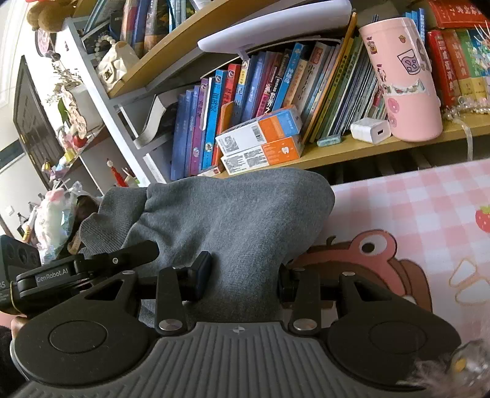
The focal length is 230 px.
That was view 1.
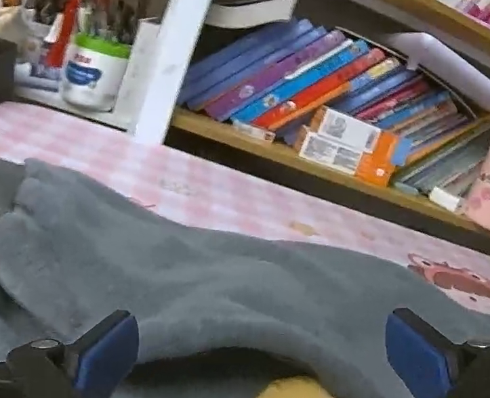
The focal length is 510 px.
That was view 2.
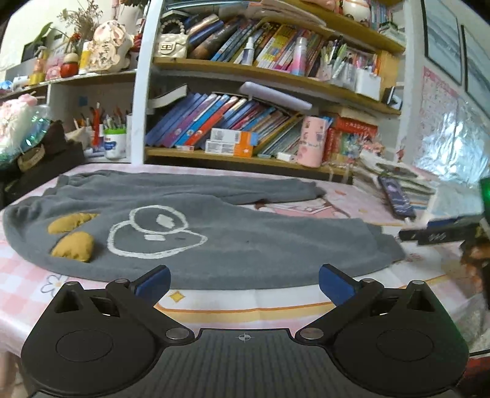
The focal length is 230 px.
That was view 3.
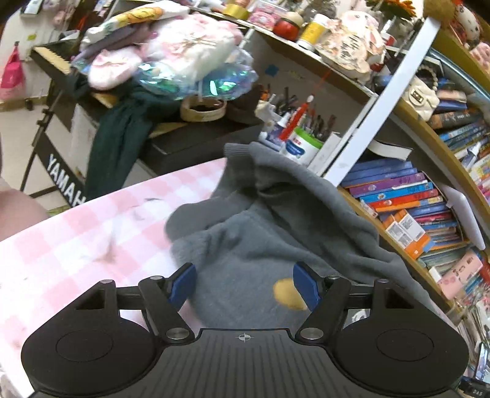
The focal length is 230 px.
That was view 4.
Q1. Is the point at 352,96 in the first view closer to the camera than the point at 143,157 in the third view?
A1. Yep

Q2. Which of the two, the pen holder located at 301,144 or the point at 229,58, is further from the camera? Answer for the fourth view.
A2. pen holder located at 301,144

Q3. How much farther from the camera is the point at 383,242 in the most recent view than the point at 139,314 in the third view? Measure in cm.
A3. 47.8

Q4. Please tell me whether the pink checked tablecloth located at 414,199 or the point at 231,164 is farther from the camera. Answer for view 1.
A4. point at 231,164

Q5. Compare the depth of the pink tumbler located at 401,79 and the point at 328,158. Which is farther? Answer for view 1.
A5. point at 328,158

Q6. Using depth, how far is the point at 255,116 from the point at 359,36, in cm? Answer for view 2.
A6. 20.1

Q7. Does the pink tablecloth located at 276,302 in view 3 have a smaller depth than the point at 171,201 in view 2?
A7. Yep

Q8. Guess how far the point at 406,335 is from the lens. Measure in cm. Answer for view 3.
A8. 4.9

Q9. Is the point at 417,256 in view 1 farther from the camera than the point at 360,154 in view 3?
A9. Nope

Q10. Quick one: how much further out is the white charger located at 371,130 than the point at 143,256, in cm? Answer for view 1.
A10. 10.7

